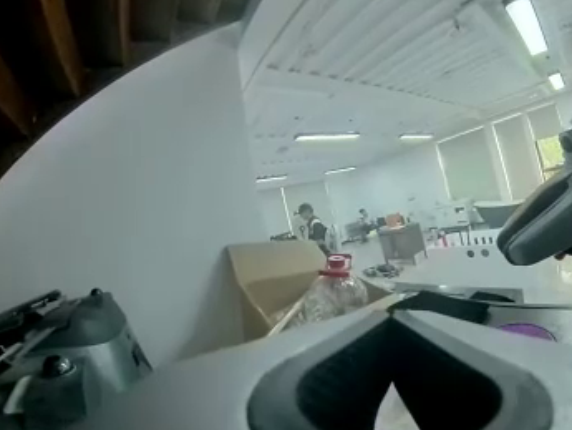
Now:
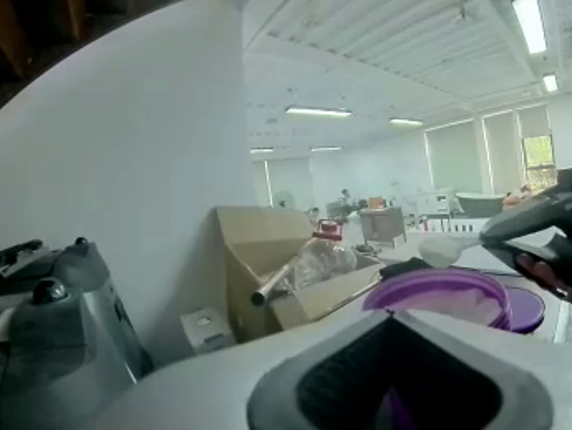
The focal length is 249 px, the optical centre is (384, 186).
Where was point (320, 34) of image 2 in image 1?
[319, 61]
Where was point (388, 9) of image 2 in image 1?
[382, 29]
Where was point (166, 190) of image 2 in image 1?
[177, 233]
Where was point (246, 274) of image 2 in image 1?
[258, 316]
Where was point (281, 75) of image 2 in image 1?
[286, 105]
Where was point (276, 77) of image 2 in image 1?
[281, 107]
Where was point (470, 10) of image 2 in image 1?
[463, 21]
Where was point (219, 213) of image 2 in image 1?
[231, 252]
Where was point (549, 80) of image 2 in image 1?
[555, 78]
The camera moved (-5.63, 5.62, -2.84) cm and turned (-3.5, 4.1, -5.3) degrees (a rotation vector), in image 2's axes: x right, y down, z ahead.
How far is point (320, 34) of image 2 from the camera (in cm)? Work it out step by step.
Same point in image 1: (319, 61)
Lens distortion: too large to triangulate
Depth ≈ 215.5 cm
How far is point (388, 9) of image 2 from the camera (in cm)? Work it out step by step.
Same point in image 1: (382, 29)
Lens distortion: too large to triangulate
Depth ≈ 192.5 cm
